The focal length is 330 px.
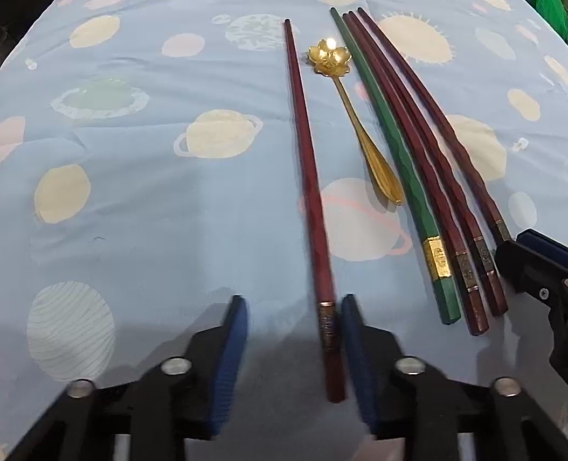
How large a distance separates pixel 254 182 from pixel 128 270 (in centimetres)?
6.9

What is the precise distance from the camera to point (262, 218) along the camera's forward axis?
0.145 m

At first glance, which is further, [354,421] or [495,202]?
[495,202]

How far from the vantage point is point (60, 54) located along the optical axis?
187mm

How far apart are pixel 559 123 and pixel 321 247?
0.241 meters

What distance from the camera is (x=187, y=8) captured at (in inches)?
8.40

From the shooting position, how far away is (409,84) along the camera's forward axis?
19.0cm

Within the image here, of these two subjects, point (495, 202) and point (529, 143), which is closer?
point (495, 202)

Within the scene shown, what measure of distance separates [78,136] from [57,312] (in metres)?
0.098

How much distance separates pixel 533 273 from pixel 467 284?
0.032 m

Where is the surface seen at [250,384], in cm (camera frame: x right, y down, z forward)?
(-1.3, 5.9, 11.7)

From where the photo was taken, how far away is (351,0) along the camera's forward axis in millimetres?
230

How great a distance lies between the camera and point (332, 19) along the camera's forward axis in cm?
21.5

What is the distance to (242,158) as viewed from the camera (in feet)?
0.516

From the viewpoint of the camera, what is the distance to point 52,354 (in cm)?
11.2

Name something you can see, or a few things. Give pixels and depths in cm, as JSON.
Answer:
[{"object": "lone dark red chopstick", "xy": [310, 202], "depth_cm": 14.9}]

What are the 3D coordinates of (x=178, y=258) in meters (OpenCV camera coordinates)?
(-0.045, 0.012, 0.135)
